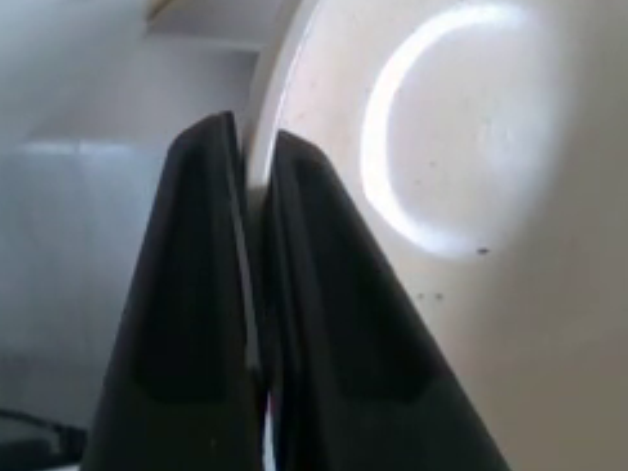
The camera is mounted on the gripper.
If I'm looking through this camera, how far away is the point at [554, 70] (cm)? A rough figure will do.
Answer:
About 18 centimetres from the camera.
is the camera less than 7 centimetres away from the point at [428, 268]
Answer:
no
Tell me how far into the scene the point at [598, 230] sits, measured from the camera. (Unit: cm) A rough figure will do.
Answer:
Approximately 18 centimetres.
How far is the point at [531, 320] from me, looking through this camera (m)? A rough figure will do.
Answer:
Estimated at 0.18 metres.
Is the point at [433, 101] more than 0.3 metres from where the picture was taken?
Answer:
no
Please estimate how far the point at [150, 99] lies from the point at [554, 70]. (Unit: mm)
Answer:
It's about 765 millimetres.
